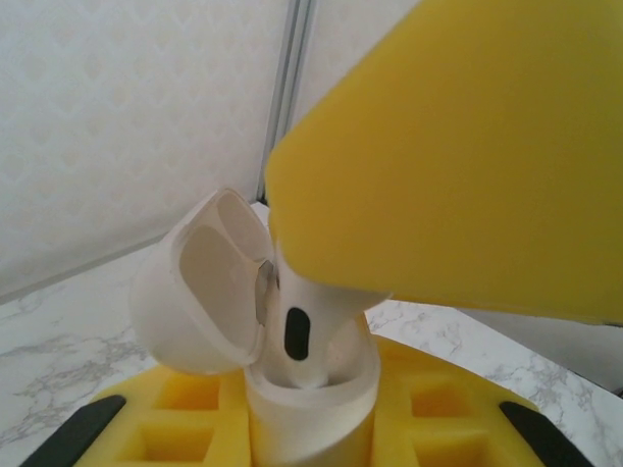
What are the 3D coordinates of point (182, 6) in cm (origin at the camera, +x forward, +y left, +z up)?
(51.6, 16.9, 29.6)

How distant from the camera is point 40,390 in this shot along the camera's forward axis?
15.36 inches

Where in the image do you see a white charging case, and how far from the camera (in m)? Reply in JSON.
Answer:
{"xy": [315, 413], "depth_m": 0.054}

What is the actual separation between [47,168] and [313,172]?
21.25 inches

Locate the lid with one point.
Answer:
(203,286)

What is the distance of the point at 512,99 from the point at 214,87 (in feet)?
2.179

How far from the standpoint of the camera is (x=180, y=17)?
52.4 centimetres

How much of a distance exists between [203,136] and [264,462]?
65.8 cm

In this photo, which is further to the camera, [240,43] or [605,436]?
[240,43]

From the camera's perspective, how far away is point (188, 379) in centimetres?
6.9

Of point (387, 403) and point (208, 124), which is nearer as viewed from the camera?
point (387, 403)

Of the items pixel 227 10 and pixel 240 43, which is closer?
pixel 227 10

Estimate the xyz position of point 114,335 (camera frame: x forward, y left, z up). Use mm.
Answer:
(466, 232, -121)

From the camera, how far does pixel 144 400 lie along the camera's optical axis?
0.063m

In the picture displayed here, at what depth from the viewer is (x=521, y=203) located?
2.9 cm

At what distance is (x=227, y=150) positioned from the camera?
2.412ft

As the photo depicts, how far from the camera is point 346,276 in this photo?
3.8 cm

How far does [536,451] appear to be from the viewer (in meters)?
0.054

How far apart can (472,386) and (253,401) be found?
0.124 feet
